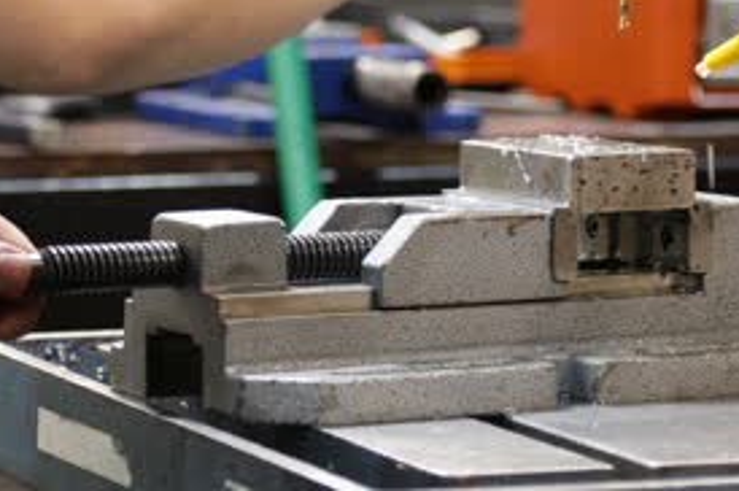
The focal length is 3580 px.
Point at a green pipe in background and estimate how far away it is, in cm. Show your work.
Position in the image: (295, 130)
Edges: (287, 41), (300, 219)
Size in pixels = √((300 − 287)² + (219 − 41)²) = 178 px
True size ≈ 14.3 cm
Distance from the camera = focal length × true size ÷ size in pixels = 3580 × 14.3 ÷ 178 = 287.6 cm
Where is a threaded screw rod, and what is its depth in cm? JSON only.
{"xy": [125, 273], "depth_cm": 174.0}
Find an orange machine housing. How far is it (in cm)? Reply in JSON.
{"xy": [675, 25], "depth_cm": 309.5}
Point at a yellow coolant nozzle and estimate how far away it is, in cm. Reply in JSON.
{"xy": [734, 52], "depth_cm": 185.0}
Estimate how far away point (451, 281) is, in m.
1.77
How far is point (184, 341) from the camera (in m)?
1.78
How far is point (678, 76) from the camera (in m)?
3.11
